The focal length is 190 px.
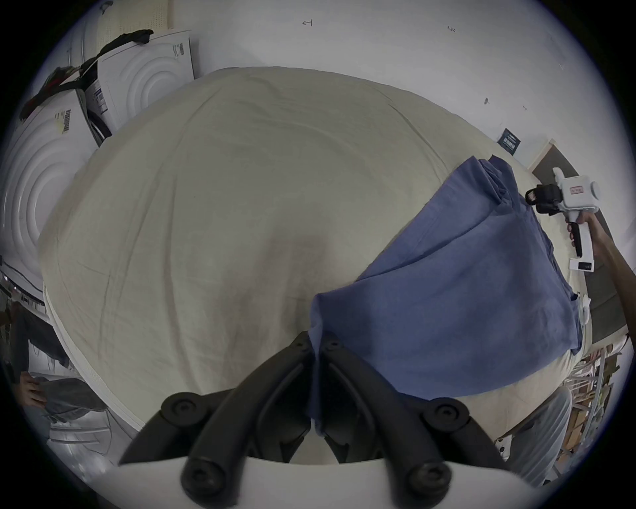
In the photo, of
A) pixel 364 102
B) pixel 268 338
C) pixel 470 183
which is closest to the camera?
pixel 268 338

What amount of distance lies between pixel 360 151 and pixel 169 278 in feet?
0.79

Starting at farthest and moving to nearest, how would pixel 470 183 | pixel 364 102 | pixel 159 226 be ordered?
pixel 364 102
pixel 470 183
pixel 159 226

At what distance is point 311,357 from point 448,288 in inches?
5.20

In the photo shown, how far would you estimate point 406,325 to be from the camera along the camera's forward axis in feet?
0.41

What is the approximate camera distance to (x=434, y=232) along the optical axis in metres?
0.16

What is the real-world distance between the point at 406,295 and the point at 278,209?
124mm

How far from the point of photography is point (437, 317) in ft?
0.42

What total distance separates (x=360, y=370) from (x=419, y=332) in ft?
0.27

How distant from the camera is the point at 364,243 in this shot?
0.483 feet

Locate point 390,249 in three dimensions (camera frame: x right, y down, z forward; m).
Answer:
(0.059, -0.005, 0.148)

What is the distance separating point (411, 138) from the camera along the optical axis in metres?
0.26

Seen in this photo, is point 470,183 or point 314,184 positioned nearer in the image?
point 314,184

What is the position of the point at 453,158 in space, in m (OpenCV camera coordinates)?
(0.246, -0.176, 0.255)

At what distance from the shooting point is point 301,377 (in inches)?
3.00

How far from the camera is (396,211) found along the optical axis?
167mm

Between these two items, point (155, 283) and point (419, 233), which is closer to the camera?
point (155, 283)

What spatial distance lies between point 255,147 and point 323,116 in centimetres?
13.8

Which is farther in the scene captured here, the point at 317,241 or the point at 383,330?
the point at 317,241

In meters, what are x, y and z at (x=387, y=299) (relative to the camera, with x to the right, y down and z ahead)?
(0.050, 0.032, 0.127)

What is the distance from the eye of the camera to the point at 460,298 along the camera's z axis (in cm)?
13.7

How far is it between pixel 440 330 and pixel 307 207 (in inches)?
6.05

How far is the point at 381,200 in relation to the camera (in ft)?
0.56
